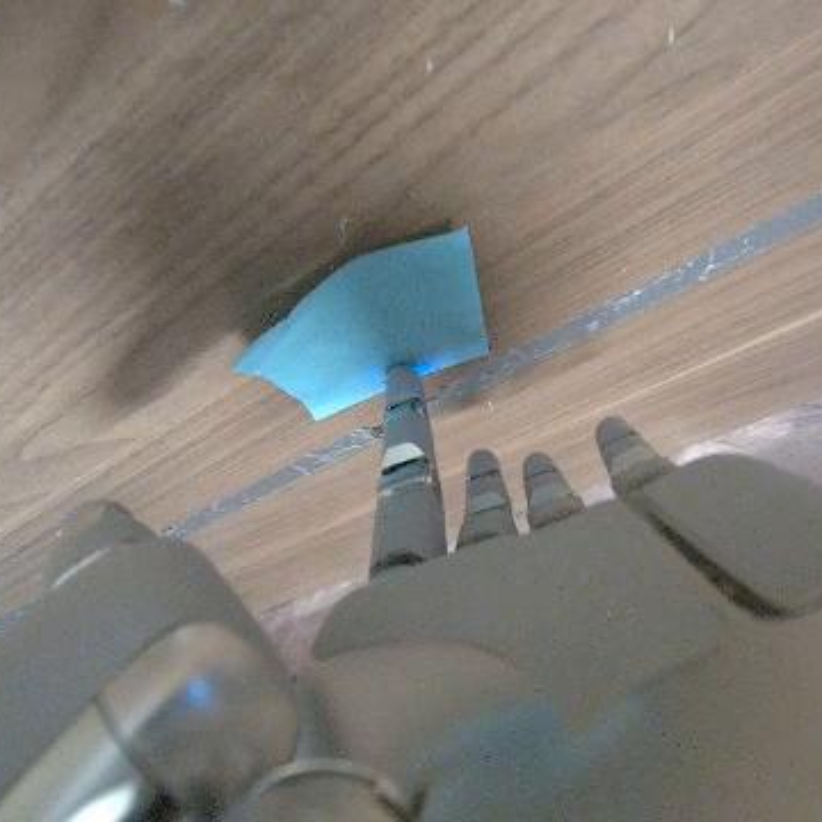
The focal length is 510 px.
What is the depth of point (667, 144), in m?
0.133
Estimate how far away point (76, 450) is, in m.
0.190
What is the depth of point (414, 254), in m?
0.141
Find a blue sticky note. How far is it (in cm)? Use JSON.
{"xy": [389, 311], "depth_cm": 16.0}
